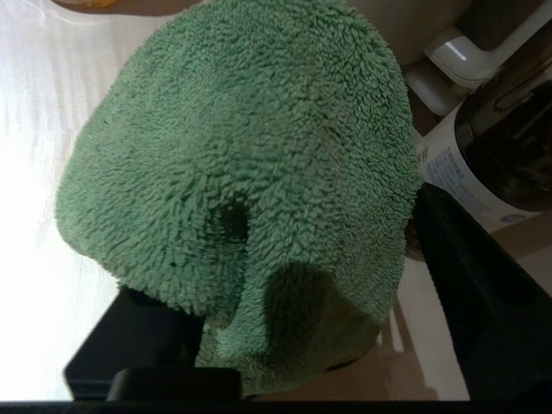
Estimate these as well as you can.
how far past the point at column 509, row 127 is the point at column 38, row 80, depth-wise
=> 0.102 metres
Is the point at column 37, row 200 out past 0.4 metres from the camera?
=> no
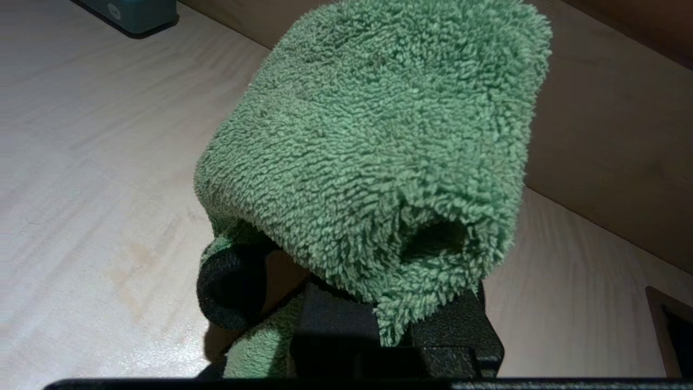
how far past the point at column 60, row 358 is the point at column 610, row 203, depth-wise
=> 0.157 metres
Is the point at column 164, row 89 out past 0.5 metres from the camera?
=> no
